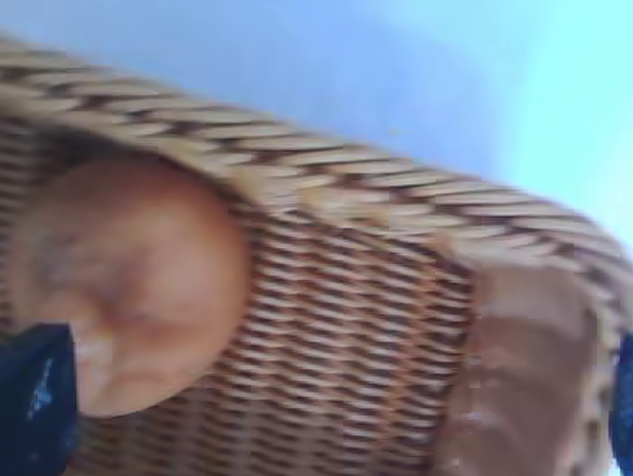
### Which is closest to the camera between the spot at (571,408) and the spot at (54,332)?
the spot at (54,332)

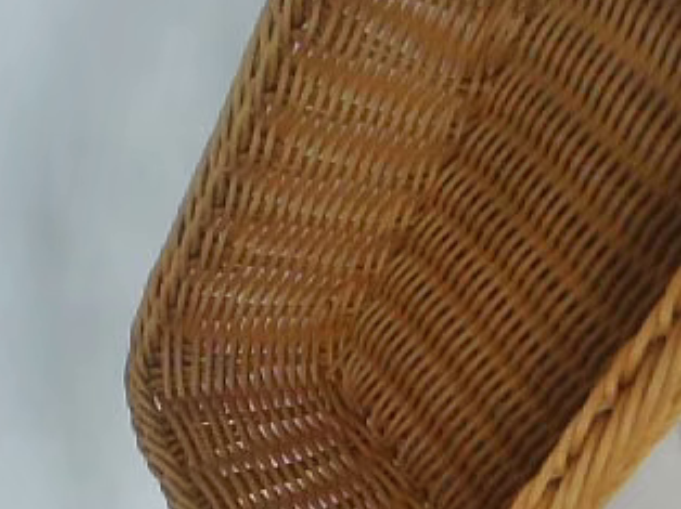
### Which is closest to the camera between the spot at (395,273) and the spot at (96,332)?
the spot at (395,273)

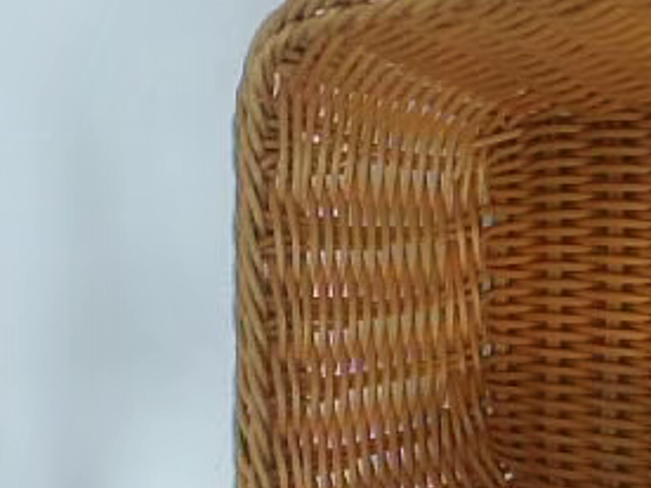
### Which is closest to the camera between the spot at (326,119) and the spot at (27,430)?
the spot at (326,119)

